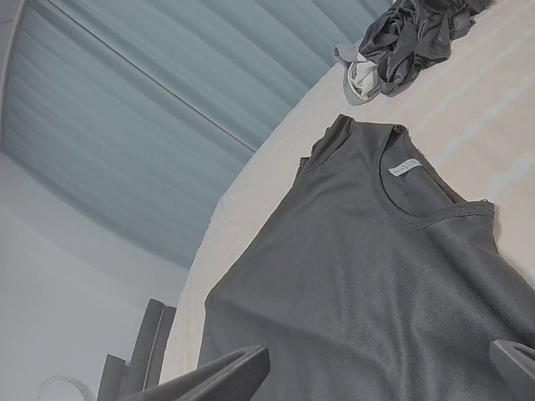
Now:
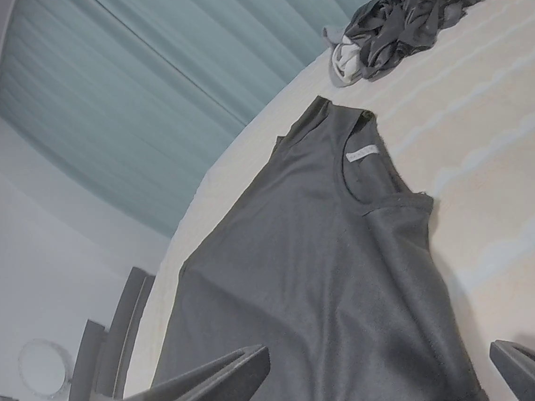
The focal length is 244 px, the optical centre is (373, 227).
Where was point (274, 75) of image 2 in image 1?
[279, 99]
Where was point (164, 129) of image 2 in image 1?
[173, 161]
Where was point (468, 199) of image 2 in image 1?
[527, 202]
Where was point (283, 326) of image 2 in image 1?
[346, 349]
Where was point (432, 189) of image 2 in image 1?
[489, 196]
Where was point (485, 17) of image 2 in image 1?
[496, 25]
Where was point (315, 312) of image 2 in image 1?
[384, 331]
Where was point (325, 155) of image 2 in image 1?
[359, 172]
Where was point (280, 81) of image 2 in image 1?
[285, 104]
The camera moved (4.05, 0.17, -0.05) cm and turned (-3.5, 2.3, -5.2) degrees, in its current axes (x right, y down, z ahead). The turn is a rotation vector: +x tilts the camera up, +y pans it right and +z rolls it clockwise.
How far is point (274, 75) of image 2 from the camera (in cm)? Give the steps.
In image 1: (279, 99)
Lens distortion: too large to triangulate
Depth by eye ≈ 136.1 cm
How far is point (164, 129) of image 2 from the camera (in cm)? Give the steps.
In image 1: (173, 161)
Lens distortion: too large to triangulate
Depth by eye ≈ 139.7 cm
